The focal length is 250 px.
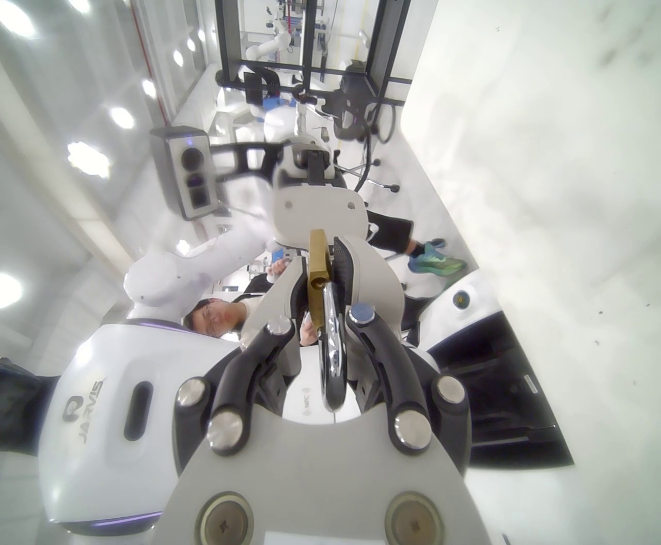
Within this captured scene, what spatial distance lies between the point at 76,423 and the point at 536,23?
0.637m

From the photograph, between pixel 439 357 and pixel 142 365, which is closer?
pixel 142 365

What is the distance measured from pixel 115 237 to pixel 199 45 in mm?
4151

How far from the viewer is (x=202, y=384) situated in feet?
0.240

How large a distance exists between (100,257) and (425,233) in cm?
336.2

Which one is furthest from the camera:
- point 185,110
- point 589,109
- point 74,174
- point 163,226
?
point 185,110

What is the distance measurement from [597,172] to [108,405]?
0.534m

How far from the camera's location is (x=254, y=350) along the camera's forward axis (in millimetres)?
76

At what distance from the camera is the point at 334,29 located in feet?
7.402

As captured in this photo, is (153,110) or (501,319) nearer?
(501,319)

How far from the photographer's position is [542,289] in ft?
0.679

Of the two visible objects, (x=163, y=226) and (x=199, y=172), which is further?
(x=163, y=226)

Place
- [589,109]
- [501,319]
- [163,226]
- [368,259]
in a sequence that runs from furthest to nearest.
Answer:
[163,226] → [501,319] → [589,109] → [368,259]

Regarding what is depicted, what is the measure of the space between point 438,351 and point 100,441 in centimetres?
73.6

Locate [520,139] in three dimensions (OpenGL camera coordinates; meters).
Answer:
(0.181, 0.116, -0.223)

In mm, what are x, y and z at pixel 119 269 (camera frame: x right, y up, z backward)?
(-2479, -80, -2842)

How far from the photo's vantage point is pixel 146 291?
44.7 centimetres

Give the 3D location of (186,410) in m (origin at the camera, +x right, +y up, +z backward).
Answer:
(-0.039, -0.041, -0.067)

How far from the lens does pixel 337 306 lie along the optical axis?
3.63 inches

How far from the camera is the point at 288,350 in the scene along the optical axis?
0.079 meters

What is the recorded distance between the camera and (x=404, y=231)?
1161 millimetres

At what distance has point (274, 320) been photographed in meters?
0.084

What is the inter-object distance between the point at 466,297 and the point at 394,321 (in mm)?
633
